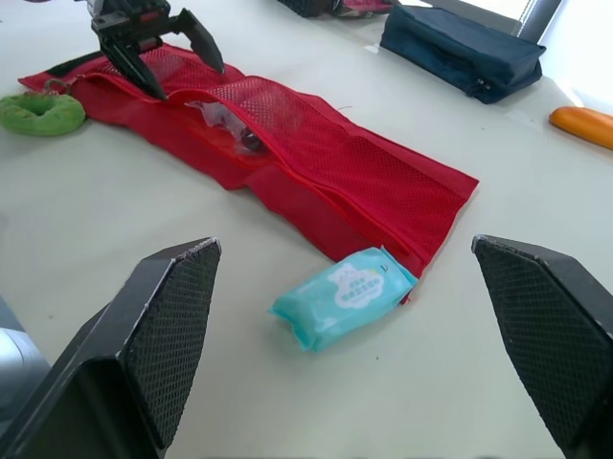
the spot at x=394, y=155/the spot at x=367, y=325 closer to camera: the spot at x=367, y=325
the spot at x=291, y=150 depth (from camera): 37.6 cm
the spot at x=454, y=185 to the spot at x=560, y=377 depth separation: 31.2 cm
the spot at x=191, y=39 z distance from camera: 39.7 cm
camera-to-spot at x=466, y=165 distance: 41.6 cm
